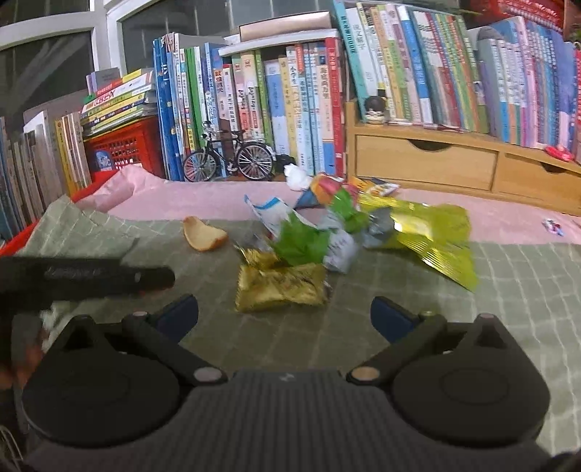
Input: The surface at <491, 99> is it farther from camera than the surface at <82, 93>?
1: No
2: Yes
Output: 1
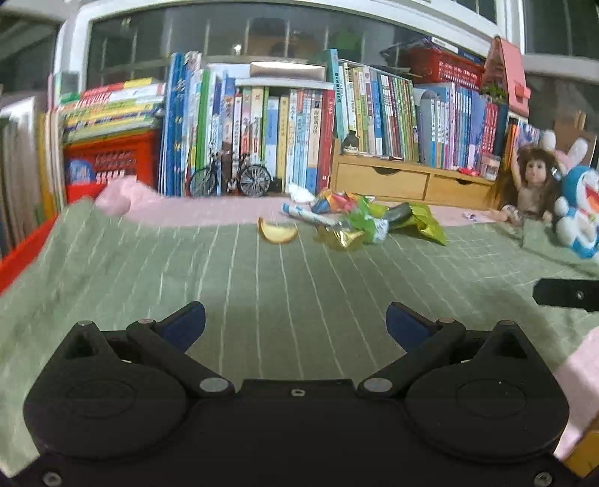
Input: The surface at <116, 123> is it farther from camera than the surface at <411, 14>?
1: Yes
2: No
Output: 2
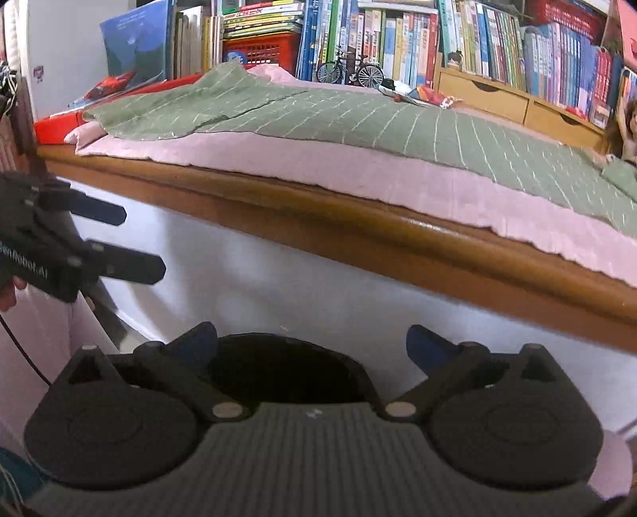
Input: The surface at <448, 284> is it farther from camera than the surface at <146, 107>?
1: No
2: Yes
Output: 1
